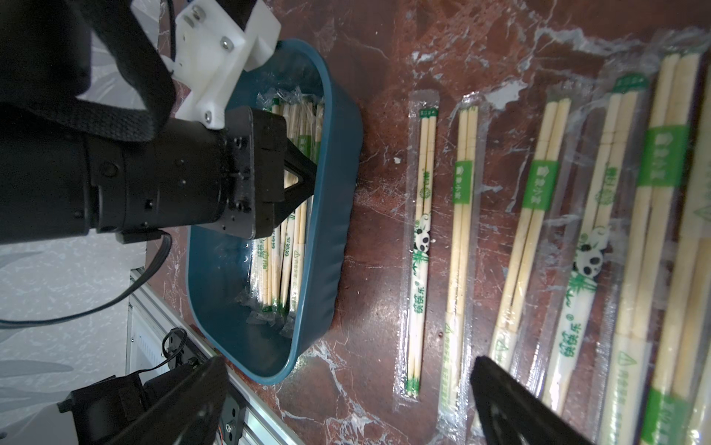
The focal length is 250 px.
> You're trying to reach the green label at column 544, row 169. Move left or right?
right
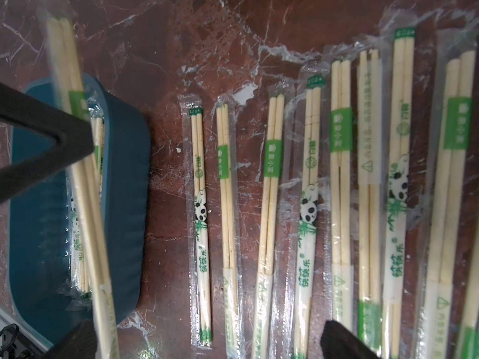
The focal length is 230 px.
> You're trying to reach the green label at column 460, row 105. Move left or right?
right
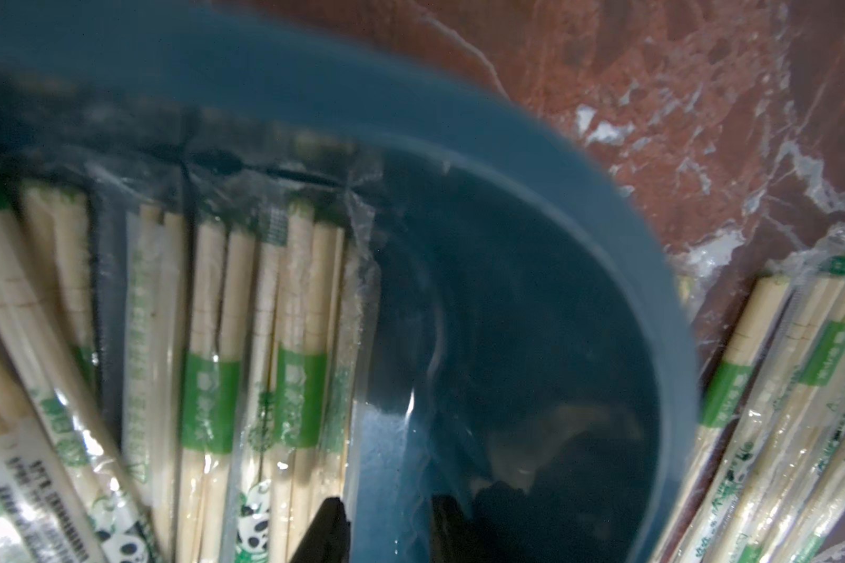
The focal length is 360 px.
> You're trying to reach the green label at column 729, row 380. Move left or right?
right
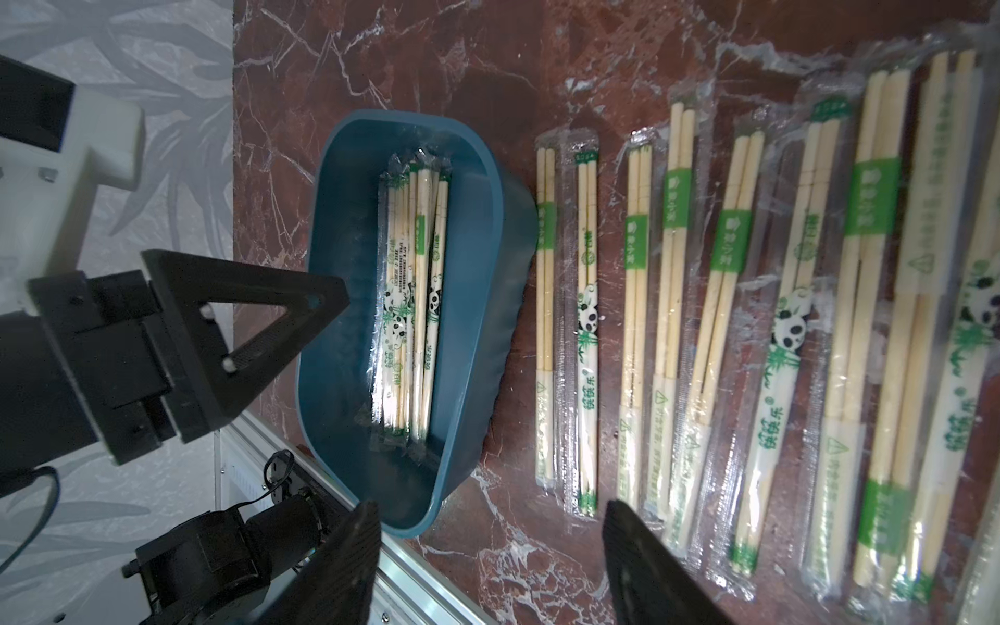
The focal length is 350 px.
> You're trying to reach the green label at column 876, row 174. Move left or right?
right
